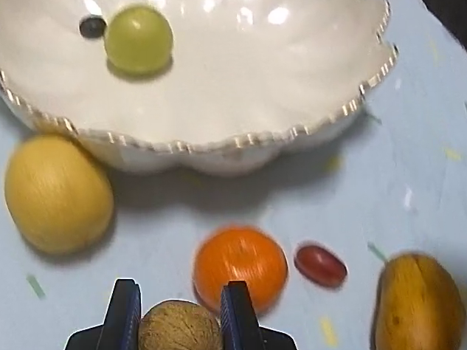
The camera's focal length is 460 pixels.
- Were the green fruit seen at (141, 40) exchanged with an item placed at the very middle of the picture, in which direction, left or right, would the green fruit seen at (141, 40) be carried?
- right
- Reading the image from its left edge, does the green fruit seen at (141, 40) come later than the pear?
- yes
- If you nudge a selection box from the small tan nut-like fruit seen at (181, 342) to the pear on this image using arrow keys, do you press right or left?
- left
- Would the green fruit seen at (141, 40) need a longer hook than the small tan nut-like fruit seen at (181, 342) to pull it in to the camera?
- yes
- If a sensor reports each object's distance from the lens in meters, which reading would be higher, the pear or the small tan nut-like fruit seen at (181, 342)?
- the pear
